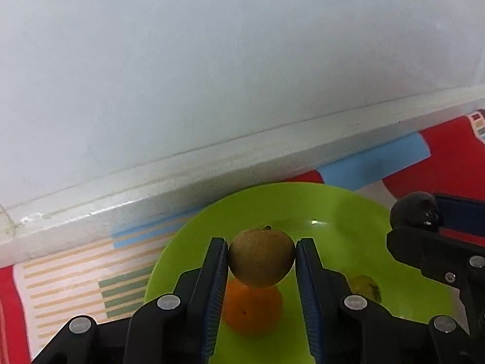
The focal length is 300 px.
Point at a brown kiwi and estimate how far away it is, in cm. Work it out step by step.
Pixel: (260, 258)
Opposite edges: (261, 228), (261, 287)
Size in the image = 287 - 228 = 59 px
Real size ≈ 2.3 cm
Depth = focal length * real size / size in the image = 300 * 2.3 / 59 = 11.7 cm
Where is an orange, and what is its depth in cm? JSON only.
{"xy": [250, 311], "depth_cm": 16.1}
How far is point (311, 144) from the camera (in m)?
0.27
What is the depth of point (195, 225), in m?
0.22
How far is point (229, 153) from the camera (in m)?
0.24
